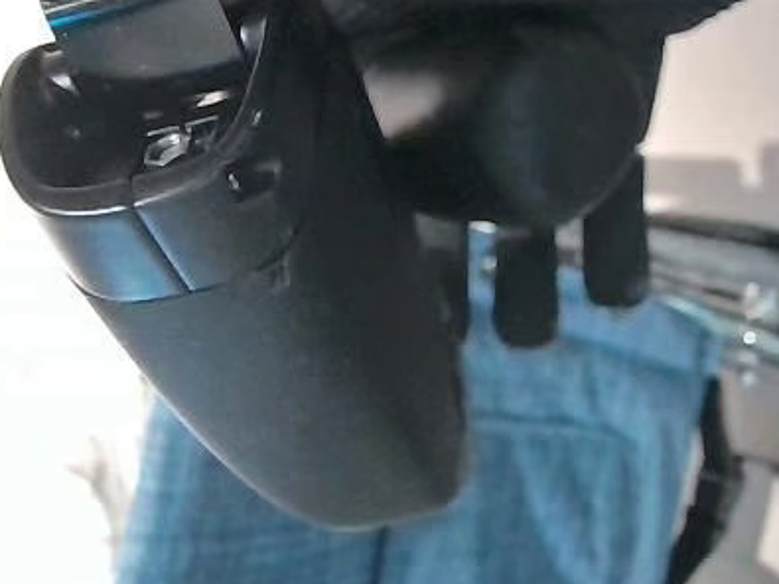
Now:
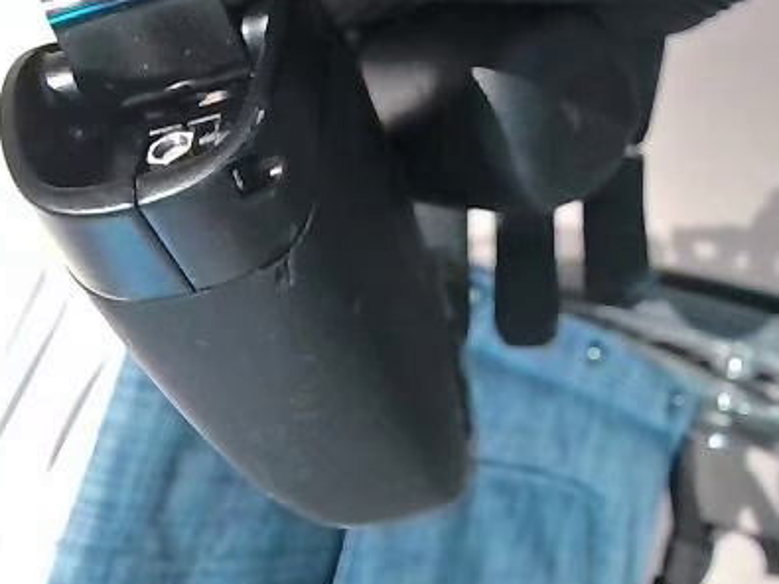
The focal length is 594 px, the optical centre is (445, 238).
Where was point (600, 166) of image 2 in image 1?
on the gripper
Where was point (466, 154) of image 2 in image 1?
on the gripper
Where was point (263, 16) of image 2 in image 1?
on the gripper
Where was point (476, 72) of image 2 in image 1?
moved
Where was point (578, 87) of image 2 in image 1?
on the gripper
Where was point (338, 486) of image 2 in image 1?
on the gripper
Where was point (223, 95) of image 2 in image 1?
on the gripper
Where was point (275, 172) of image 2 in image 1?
on the gripper
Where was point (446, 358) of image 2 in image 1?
on the gripper
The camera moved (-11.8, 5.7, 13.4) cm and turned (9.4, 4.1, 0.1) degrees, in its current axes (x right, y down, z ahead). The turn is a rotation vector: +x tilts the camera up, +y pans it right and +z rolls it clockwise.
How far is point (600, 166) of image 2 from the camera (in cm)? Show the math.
Match in image 1: it moves with the camera, so can't triangulate
Depth ≈ 9.0 cm
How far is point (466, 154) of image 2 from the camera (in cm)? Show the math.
Match in image 1: it moves with the camera, so can't triangulate
Depth ≈ 8.2 cm
